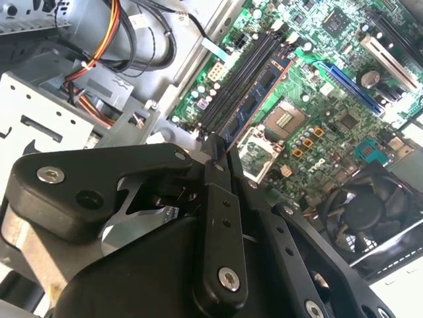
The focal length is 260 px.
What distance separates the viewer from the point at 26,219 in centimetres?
6.5

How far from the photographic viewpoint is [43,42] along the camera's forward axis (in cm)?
24.0

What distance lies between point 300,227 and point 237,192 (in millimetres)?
30

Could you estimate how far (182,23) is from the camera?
0.944 ft

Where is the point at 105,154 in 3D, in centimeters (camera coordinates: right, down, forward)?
(-3.5, -0.1, 8.6)

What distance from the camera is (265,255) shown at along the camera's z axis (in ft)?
0.27

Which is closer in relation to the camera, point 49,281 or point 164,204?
point 49,281

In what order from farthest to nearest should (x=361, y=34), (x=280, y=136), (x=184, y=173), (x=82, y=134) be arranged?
(x=280, y=136)
(x=361, y=34)
(x=82, y=134)
(x=184, y=173)

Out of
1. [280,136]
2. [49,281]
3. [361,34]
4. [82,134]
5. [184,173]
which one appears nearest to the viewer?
[49,281]

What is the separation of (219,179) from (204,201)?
0.02 meters

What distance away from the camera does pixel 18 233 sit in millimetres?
67

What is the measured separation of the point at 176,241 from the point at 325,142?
12.45 inches

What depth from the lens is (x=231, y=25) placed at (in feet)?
0.93

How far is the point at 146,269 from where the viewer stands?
0.06 metres

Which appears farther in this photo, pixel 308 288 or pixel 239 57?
pixel 239 57

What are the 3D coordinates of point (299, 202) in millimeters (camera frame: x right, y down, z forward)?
(132, 66, 392)

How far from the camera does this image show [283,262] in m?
0.07

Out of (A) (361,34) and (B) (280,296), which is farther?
(A) (361,34)

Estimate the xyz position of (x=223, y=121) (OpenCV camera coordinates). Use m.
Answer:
(0.016, -0.046, 0.325)

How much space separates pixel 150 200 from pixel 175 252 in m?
0.04

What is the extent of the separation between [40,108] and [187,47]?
182mm

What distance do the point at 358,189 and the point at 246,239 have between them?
260 mm

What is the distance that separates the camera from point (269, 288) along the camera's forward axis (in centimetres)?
7.2
